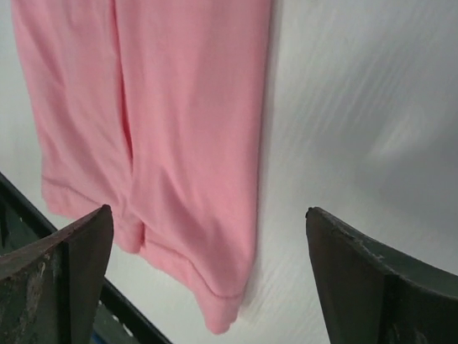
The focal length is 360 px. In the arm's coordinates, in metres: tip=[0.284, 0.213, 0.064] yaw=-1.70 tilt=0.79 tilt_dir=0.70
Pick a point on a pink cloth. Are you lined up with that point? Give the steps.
Pink cloth: pixel (143, 30)
Going straight down, the gripper lands at: (269, 175)
Offset right in the picture ≈ -0.085 m
Offset up in the picture ≈ 0.069 m
Picture right, in the arm's axes = (cos(yaw), sin(yaw)) = (cos(-1.70), sin(-1.70)) = (-0.129, -0.992)
Picture up, in the arm's axes = (-sin(yaw), cos(yaw)) = (0.992, -0.129)
Move = offset right × picture right + offset up × picture up = -0.085 × (-0.129, -0.992) + 0.069 × (0.992, -0.129) = (0.079, 0.075) m
Goal = tip + move = (0.284, 0.213) + (0.079, 0.075) = (0.363, 0.288) m
Distance to move = √(0.079² + 0.075²) = 0.109 m
Lined up (within 0.02 m)? 0.109 ≥ 0.02, so no
